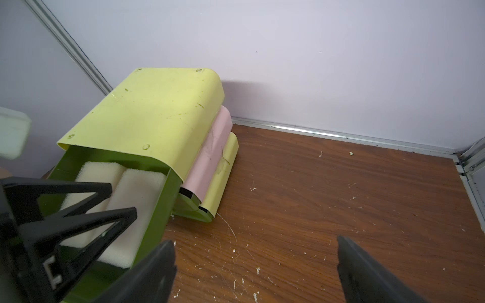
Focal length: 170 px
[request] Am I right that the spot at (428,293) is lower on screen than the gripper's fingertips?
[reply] yes
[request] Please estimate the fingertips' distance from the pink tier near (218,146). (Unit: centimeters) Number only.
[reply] 28.4
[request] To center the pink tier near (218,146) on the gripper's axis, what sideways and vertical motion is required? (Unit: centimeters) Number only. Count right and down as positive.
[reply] -7.1, 6.6
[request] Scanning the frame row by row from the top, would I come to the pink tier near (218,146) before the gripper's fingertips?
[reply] yes
